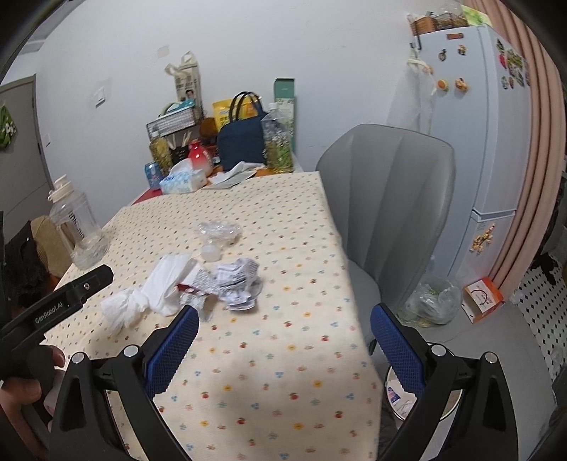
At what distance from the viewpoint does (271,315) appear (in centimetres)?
25.2

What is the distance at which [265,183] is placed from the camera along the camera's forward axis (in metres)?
0.603

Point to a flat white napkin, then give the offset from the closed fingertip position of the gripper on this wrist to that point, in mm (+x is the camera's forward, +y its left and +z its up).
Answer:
[167,280], offset (134, 159, -14)

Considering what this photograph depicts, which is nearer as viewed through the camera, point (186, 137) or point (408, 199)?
point (408, 199)

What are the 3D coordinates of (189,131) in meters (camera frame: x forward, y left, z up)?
(0.825, 0.425, 0.505)

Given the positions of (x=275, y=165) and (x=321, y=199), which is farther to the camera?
(x=275, y=165)

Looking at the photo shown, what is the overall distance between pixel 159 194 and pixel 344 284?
72.7 centimetres

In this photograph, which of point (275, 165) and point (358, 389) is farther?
point (275, 165)

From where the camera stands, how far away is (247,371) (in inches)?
7.68

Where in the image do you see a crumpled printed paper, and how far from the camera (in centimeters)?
(237, 284), 24.5 centimeters

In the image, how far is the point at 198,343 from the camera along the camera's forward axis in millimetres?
225

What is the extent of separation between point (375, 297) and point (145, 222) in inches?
27.52

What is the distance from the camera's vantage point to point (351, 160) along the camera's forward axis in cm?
64.4

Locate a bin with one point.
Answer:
(408, 401)

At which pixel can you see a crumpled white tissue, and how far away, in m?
(124, 305), 0.253 m

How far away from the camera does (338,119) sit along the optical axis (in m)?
0.938

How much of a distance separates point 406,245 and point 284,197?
327 mm

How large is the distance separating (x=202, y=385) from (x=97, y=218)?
1576mm

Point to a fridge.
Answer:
(478, 142)

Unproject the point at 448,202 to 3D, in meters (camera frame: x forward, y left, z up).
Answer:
(0.360, -0.353, 0.086)

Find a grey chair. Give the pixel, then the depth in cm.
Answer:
(386, 199), 57.1 cm

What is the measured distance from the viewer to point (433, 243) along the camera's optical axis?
38.7 centimetres

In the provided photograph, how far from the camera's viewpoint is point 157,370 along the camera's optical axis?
6.1cm
